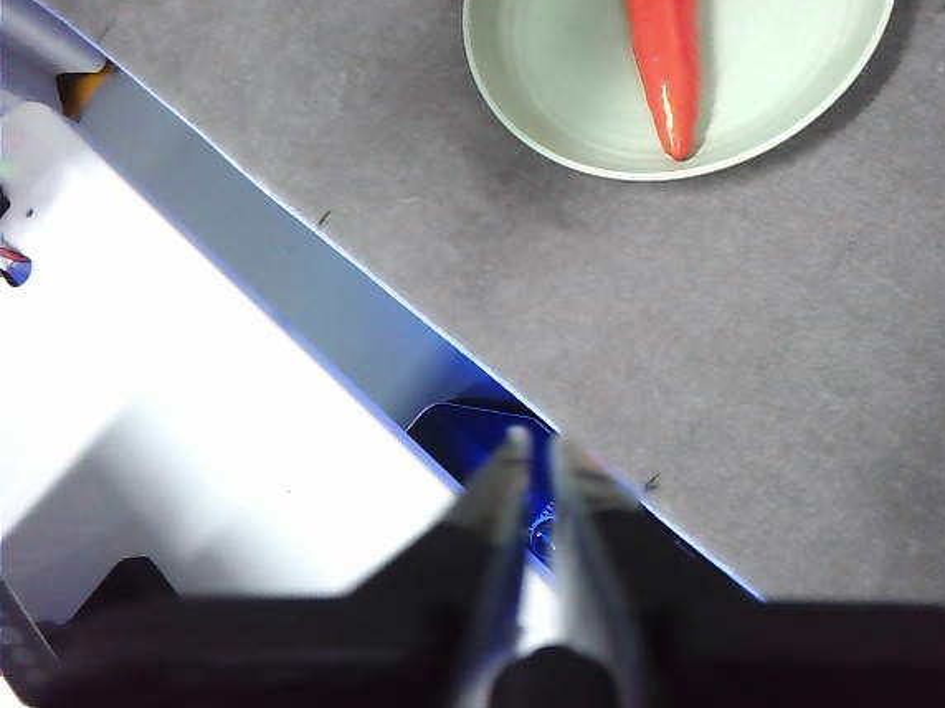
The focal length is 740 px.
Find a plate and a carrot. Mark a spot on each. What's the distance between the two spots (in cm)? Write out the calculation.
Plate: pixel (793, 15), depth: about 34.4 cm
Carrot: pixel (661, 23), depth: about 33.2 cm
Difference across the image: about 6.3 cm
Depth difference = 34.4 - 33.2 = 1.2 cm
Total distance = sqrt(difference across the image^2 + depth difference^2) = sqrt(6.3^2 + 1.2^2) = 6.4 cm
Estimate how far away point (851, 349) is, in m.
0.307
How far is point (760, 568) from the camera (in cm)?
29.7
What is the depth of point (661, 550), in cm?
9.0
